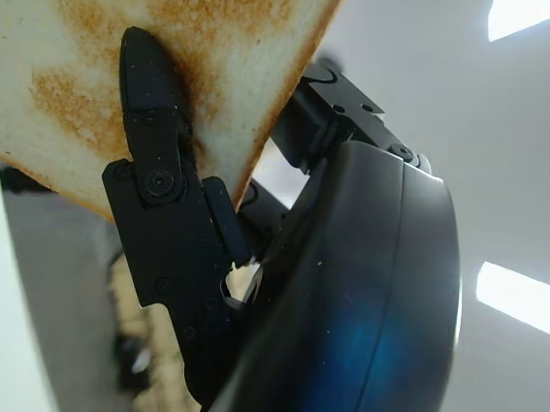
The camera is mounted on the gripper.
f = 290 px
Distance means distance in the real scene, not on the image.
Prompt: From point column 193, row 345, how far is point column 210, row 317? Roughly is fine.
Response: 7 mm.

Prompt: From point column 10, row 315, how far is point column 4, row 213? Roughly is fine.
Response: 149 mm.

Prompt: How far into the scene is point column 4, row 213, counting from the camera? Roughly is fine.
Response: 400 mm.

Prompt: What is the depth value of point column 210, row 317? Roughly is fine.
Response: 68 mm.

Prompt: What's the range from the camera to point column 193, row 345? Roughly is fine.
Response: 66 mm.

